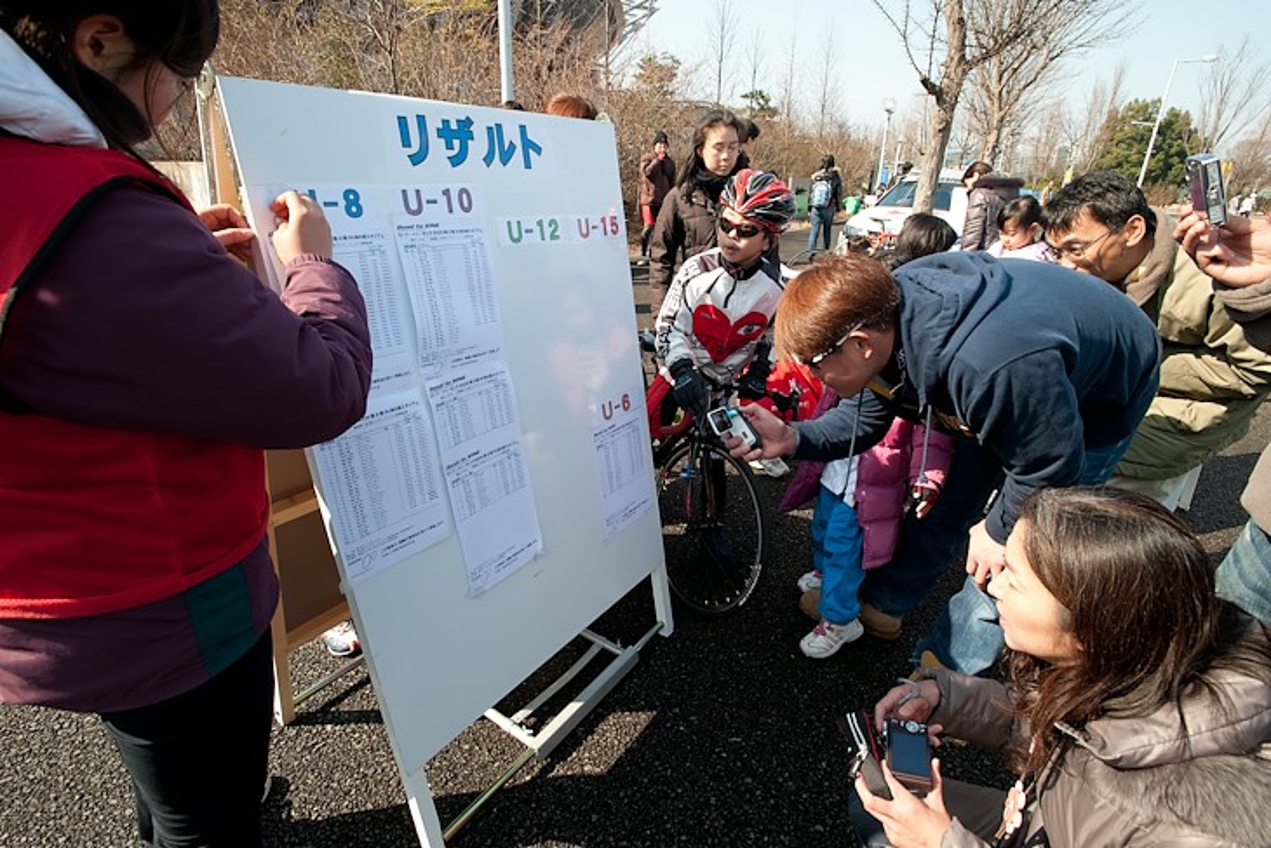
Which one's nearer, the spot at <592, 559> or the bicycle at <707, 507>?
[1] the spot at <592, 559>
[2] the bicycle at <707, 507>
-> [1] the spot at <592, 559>
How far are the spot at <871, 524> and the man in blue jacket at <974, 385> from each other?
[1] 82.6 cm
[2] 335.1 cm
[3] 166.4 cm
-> [1] 82.6 cm
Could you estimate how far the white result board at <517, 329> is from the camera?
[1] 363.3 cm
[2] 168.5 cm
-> [2] 168.5 cm
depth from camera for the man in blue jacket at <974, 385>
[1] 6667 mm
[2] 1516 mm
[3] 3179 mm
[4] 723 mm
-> [2] 1516 mm
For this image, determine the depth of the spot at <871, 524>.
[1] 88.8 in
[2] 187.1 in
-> [1] 88.8 in
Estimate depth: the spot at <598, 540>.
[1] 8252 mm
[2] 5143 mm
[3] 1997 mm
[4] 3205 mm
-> [3] 1997 mm
